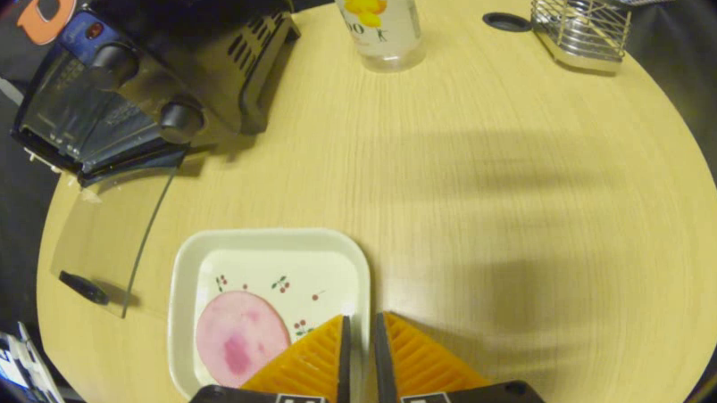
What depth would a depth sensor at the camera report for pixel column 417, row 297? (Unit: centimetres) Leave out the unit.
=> 14.6
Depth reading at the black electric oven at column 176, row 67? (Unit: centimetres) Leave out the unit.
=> 13.9
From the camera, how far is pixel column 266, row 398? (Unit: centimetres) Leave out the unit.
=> 6.0
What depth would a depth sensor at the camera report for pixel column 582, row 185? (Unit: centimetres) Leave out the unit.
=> 14.1
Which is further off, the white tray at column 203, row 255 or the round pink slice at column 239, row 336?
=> white tray
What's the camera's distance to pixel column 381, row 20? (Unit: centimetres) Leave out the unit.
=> 17.7
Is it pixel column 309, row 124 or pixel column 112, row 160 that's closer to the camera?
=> pixel column 309, row 124
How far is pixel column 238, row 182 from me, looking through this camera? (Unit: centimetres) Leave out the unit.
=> 22.1
